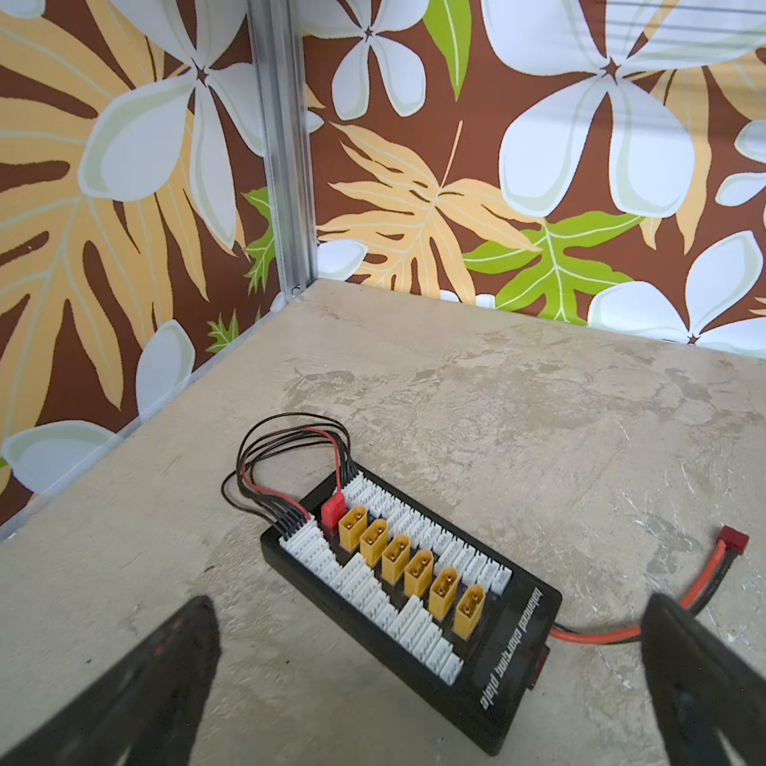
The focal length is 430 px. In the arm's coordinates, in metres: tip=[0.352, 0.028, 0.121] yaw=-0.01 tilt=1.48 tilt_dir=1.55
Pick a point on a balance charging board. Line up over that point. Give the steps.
Balance charging board: pixel (408, 583)
Going straight down, the gripper lands: below the image
Error right in the image ≈ -0.005 m
Error up in the image ≈ 0.067 m
Image right, in the arm's axes = (cos(yaw), sin(yaw)) = (cos(-0.01), sin(-0.01)) = (1.000, -0.010)
Image up, in the arm's axes = (-sin(yaw), cos(yaw)) = (0.010, 1.000)
Move = error right × image right + error up × image up = -0.005 × (1.000, -0.010) + 0.067 × (0.010, 1.000) = (-0.004, 0.067) m
New position = tip + move = (0.352, 0.028) + (-0.004, 0.067) = (0.348, 0.095) m
Length of the move = √((-0.004)² + 0.067²) = 0.067 m
Lined up to begin with (within 0.02 m)? 0.067 ≥ 0.02, so no
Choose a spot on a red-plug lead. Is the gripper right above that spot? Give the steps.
Red-plug lead: pixel (730, 539)
Going straight down, the gripper lands: below the image
Error right in the image ≈ 0.180 m
Error up in the image ≈ 0.107 m
Image right, in the arm's axes = (cos(yaw), sin(yaw)) = (cos(-0.01), sin(-0.01)) = (1.000, -0.010)
Image up, in the arm's axes = (-sin(yaw), cos(yaw)) = (0.010, 1.000)
Move = error right × image right + error up × image up = 0.180 × (1.000, -0.010) + 0.107 × (0.010, 1.000) = (0.181, 0.105) m
New position = tip + move = (0.352, 0.028) + (0.181, 0.105) = (0.533, 0.133) m
Length of the move = √(0.181² + 0.105²) = 0.209 m
Lined up (within 0.02 m)? 0.209 ≥ 0.02, so no
